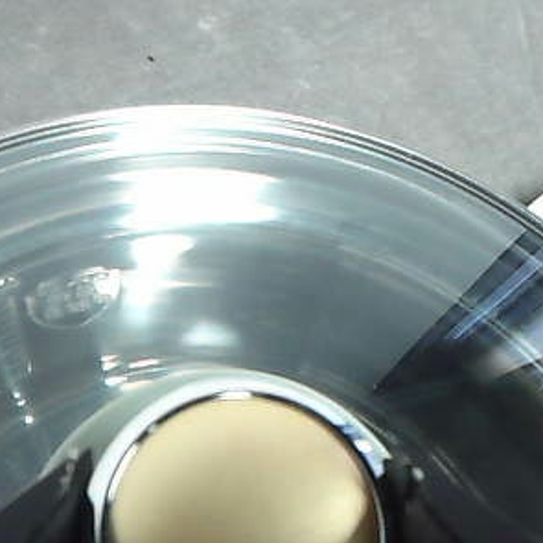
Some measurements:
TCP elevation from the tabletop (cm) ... 18.4
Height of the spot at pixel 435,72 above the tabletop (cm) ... 0.0
